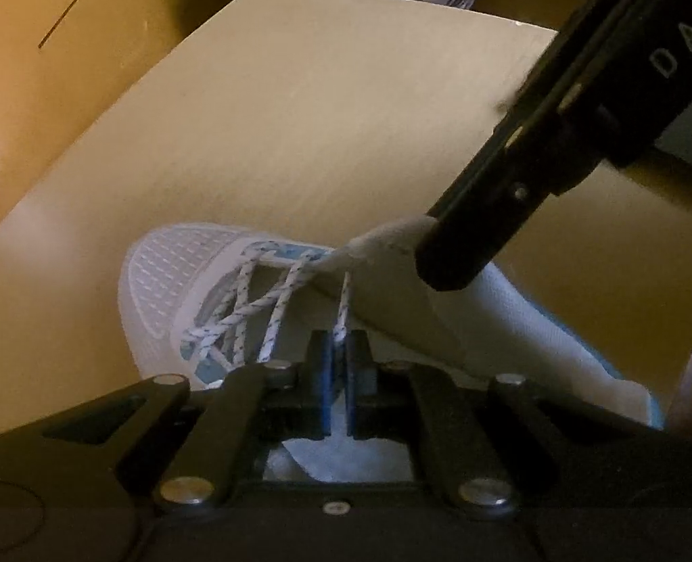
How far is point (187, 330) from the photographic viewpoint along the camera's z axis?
0.643 feet

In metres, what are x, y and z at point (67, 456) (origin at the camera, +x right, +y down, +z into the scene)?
(-0.041, 0.027, 0.064)

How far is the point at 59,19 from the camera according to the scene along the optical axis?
0.490m

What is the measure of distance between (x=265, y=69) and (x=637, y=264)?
0.325 m

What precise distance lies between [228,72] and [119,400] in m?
0.392

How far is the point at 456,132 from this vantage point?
315 millimetres

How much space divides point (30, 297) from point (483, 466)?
374 mm

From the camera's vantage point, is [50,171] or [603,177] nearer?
[603,177]

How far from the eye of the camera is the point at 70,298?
32.5cm

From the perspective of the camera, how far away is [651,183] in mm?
260

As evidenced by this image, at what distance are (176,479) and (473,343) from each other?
0.390ft

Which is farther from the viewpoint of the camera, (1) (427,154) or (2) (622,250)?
(1) (427,154)

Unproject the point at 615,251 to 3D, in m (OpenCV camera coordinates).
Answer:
(0.145, -0.013, 0.247)

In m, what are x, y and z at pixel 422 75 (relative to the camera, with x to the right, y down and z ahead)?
(0.057, -0.150, 0.351)

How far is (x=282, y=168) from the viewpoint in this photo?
0.335 metres

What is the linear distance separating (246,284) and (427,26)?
0.301 m

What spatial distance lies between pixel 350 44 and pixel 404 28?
48 millimetres

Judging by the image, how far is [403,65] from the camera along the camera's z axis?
36.2cm

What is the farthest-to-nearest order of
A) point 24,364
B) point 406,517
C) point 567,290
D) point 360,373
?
point 24,364
point 567,290
point 360,373
point 406,517

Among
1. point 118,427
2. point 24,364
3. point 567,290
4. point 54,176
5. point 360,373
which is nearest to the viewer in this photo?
point 118,427

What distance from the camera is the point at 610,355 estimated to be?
22.2cm

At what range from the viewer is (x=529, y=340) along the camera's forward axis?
0.507 ft

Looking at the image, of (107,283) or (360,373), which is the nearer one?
(360,373)
